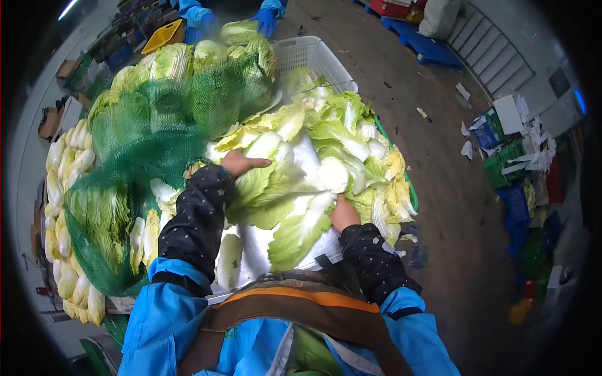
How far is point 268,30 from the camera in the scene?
0.620 m

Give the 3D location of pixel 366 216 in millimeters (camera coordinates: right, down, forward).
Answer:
(246, 127, 714)

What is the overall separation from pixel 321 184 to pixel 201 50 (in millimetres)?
727

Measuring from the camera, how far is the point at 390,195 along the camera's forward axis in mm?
783

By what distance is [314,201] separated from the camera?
0.539 meters

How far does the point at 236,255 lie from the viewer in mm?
493

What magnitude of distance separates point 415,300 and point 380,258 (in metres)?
0.119

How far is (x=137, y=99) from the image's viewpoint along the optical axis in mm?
377

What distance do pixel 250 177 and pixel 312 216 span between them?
0.660 feet

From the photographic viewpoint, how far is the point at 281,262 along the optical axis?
0.469m

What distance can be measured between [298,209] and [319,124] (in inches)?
14.11

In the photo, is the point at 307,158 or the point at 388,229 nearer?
the point at 307,158

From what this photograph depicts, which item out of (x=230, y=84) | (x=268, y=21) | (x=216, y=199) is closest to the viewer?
(x=216, y=199)

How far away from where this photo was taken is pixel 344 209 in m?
0.482

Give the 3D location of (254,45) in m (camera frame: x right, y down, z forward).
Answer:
(-0.148, -0.426, 0.467)

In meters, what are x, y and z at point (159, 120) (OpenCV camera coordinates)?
(-0.436, -0.193, 0.442)

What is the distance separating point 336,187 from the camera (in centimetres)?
52.6

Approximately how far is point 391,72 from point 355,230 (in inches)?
87.38

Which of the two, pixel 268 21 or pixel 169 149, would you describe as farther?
pixel 268 21

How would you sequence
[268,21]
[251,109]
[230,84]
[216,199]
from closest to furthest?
[216,199], [230,84], [251,109], [268,21]

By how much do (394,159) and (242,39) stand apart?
2.777ft

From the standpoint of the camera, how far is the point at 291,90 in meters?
1.229
